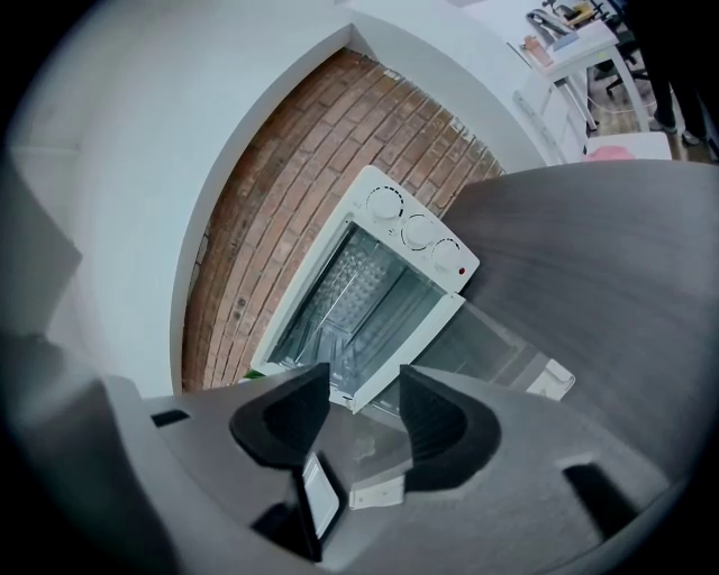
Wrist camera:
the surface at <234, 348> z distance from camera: 25.6 inches
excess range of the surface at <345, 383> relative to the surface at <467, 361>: 6.1 inches
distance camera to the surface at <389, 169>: 19.4 inches
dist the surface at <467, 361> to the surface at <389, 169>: 22.4 inches
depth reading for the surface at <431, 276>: 10.5 inches
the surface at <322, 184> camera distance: 19.4 inches
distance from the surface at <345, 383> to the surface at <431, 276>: 12.5 inches
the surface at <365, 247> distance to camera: 19.2 inches
